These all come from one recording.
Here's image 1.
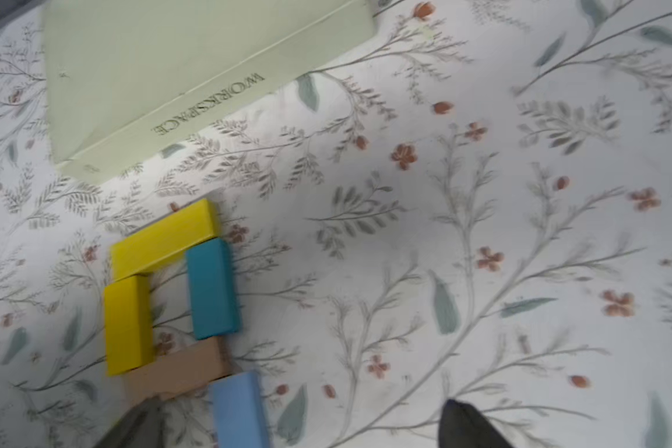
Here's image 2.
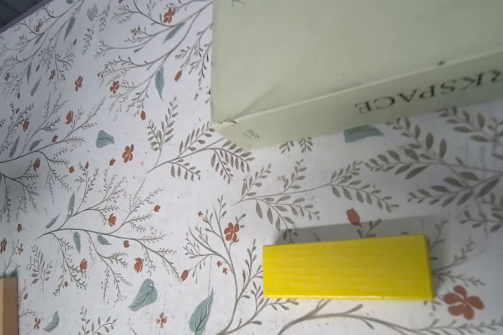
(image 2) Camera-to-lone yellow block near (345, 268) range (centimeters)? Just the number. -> 16.2
